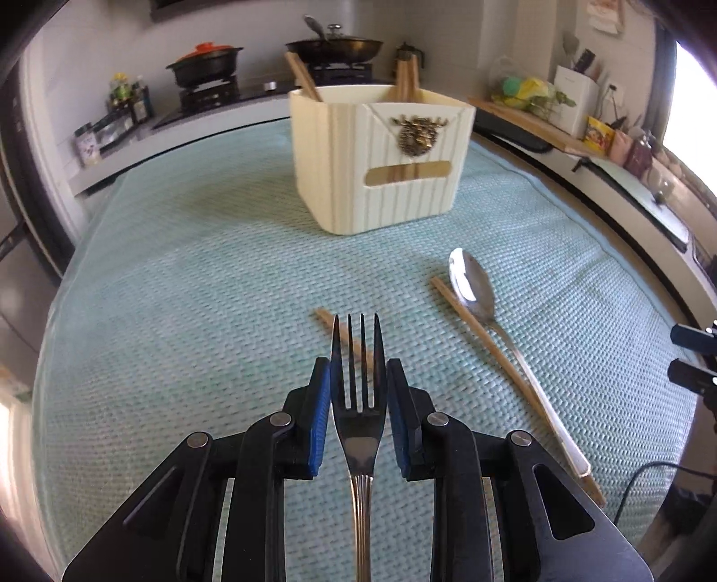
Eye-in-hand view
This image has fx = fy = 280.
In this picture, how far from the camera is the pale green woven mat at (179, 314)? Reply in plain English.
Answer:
The pale green woven mat at (179, 314) sits 19.2 centimeters from the camera.
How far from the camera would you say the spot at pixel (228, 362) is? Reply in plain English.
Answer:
The distance from the camera to the spot at pixel (228, 362) comes out to 16.9 centimeters.
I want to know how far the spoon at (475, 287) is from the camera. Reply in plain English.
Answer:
From the viewpoint of this photo, the spoon at (475, 287) is 19.8 centimeters away.
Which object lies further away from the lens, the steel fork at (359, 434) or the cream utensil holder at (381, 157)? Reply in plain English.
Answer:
Seen from the camera, of the steel fork at (359, 434) and the cream utensil holder at (381, 157) the further one is the cream utensil holder.
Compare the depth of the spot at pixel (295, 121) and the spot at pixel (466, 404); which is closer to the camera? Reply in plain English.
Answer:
Of the spot at pixel (295, 121) and the spot at pixel (466, 404), the camera is closer to the spot at pixel (466, 404).
